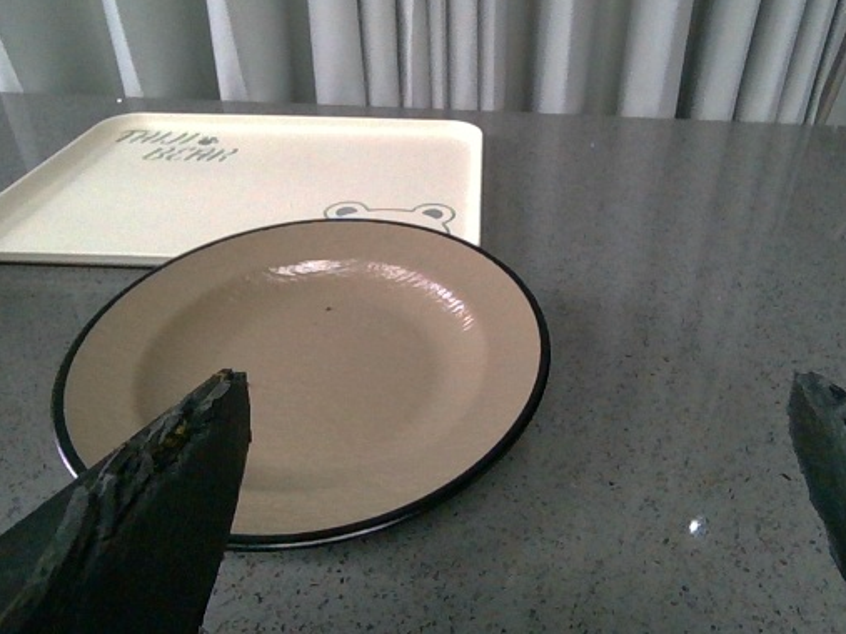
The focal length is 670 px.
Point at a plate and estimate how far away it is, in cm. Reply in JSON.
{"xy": [319, 367], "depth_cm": 33.1}
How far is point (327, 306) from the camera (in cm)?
36.8
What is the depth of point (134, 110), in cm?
69.4
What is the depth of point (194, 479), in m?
0.08
